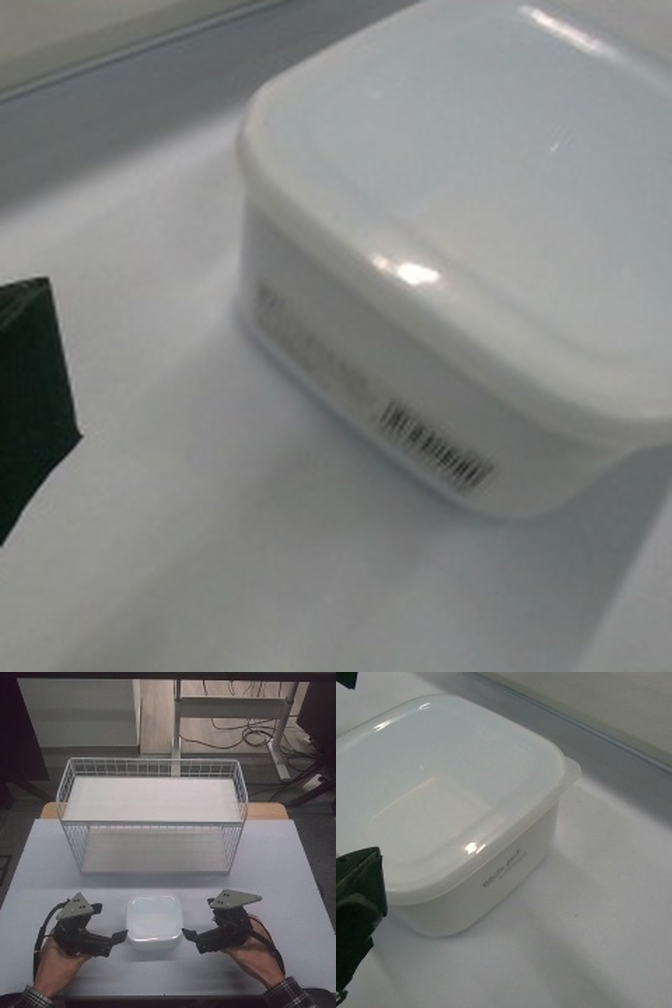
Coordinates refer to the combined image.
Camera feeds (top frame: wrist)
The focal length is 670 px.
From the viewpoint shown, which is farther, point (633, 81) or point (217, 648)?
point (633, 81)

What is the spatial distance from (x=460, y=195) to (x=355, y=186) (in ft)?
0.077

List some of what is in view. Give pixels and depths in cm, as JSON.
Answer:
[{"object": "container", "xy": [519, 244], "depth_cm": 13.6}]

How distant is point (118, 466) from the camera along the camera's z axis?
159 mm

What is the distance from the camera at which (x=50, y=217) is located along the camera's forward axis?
196 millimetres

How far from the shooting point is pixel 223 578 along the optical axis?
0.149m

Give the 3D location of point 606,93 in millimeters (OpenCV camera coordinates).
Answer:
(70, -63, 172)

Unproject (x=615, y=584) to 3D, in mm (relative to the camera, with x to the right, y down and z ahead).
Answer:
(69, 61, 165)

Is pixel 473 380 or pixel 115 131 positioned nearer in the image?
pixel 473 380

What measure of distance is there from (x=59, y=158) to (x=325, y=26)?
13.3 cm

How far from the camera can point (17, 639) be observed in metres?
0.134

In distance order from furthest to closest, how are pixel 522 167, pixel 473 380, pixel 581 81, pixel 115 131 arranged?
pixel 115 131, pixel 581 81, pixel 522 167, pixel 473 380

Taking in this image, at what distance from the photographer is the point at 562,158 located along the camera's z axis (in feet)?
0.508

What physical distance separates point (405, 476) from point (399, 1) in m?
0.235

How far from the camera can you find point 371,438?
16.9 cm

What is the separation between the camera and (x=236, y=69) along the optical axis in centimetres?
25.3

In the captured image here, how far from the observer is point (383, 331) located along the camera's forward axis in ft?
0.451

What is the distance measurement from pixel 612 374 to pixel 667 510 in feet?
0.273
